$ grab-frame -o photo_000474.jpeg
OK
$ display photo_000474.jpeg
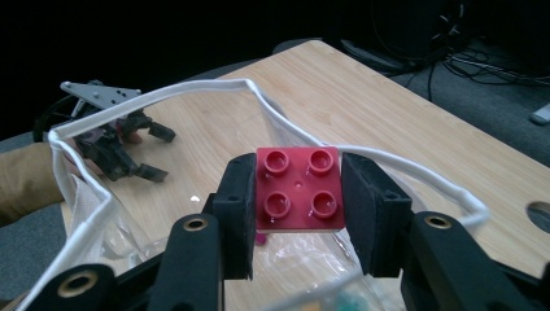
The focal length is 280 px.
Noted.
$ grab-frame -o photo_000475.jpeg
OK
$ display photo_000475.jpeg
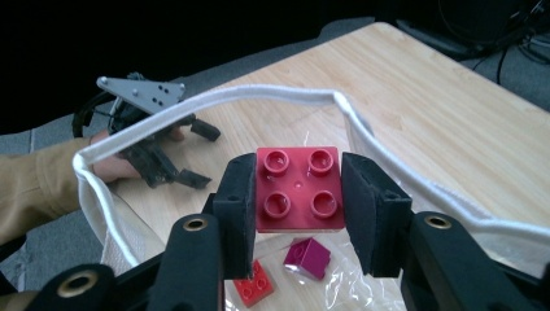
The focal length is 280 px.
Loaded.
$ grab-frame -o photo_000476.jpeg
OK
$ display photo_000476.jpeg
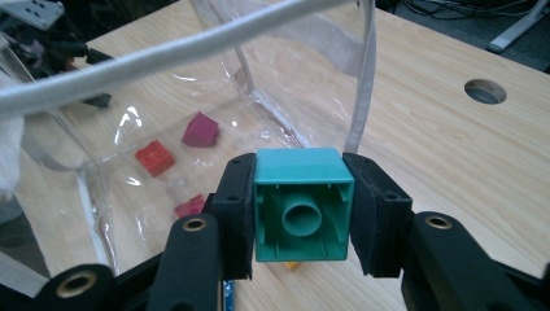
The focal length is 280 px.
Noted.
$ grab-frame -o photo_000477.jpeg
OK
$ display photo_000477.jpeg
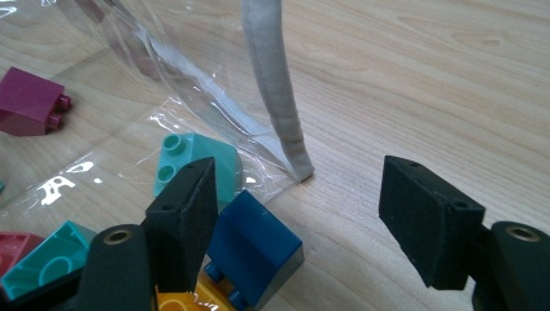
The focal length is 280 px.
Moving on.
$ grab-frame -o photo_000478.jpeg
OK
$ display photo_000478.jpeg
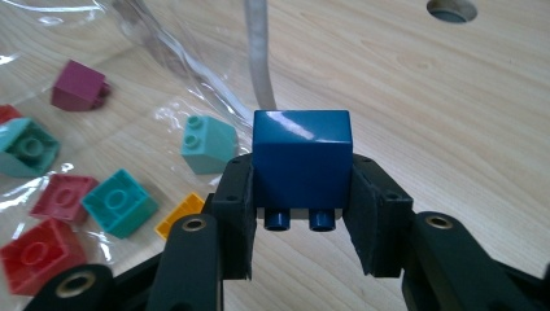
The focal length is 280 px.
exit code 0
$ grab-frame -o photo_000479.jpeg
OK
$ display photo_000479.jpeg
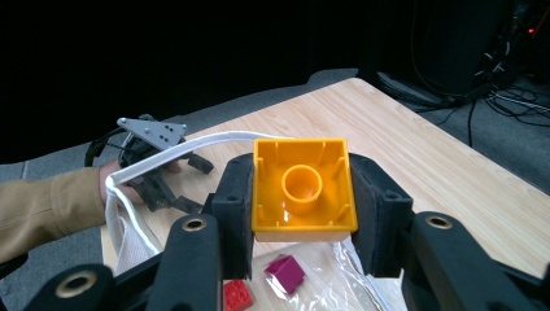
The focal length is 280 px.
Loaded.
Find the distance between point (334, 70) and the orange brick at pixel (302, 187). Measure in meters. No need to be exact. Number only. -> 1.78
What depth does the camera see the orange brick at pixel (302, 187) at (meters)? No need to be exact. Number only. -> 0.10
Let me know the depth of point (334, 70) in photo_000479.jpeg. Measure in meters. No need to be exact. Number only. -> 1.76
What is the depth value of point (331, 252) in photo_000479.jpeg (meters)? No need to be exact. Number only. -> 0.37
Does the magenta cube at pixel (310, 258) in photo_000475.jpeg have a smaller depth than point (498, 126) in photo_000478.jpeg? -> No
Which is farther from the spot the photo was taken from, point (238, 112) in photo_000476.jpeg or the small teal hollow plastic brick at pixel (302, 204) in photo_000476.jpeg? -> point (238, 112) in photo_000476.jpeg
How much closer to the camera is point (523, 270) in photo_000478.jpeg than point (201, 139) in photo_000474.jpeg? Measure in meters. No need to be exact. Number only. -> 0.31
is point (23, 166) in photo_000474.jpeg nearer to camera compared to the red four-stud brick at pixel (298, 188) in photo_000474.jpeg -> No
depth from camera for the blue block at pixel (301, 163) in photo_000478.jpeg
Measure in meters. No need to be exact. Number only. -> 0.09
